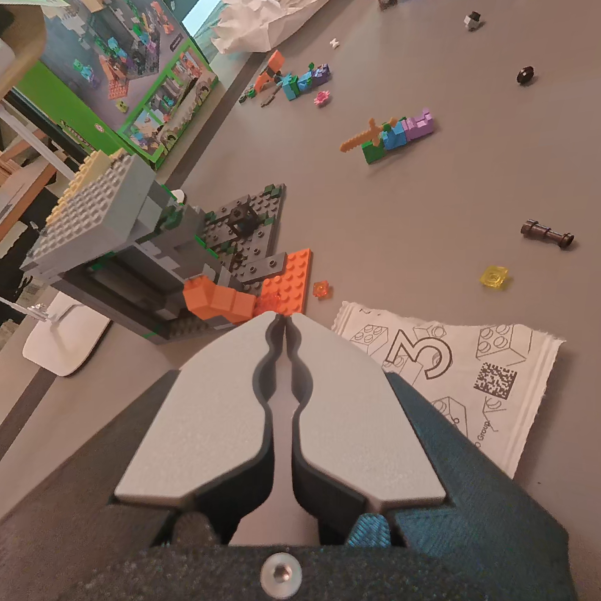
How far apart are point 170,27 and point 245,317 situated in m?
0.49

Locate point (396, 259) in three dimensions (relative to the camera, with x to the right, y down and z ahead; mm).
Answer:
(50, -20, 185)

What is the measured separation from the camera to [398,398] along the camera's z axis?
85mm

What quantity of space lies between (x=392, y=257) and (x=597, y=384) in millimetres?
102

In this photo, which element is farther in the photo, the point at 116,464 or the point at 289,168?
the point at 289,168

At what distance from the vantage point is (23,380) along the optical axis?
34.5 centimetres

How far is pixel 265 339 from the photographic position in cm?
10.7

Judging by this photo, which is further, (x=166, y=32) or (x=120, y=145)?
(x=166, y=32)

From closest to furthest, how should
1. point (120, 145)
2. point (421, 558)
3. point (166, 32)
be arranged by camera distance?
point (421, 558) < point (120, 145) < point (166, 32)

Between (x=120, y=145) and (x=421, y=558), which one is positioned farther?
(x=120, y=145)

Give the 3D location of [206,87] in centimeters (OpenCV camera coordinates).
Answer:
(-13.8, -30.4, 53.3)

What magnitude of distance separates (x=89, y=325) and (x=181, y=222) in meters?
0.22

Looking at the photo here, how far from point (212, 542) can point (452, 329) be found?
11.5cm

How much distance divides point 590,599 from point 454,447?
2.64 inches

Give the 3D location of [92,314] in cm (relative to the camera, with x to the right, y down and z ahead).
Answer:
(-20.8, 1.6, 33.3)

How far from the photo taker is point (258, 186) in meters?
0.31

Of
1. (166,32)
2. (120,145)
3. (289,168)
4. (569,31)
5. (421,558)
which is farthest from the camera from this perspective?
(166,32)

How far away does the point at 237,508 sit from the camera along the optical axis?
0.214ft

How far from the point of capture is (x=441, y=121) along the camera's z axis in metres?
0.23

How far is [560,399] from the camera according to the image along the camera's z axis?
0.12 m

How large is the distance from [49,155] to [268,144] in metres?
0.22

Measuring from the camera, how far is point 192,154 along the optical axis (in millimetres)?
440

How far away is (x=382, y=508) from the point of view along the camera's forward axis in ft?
0.19
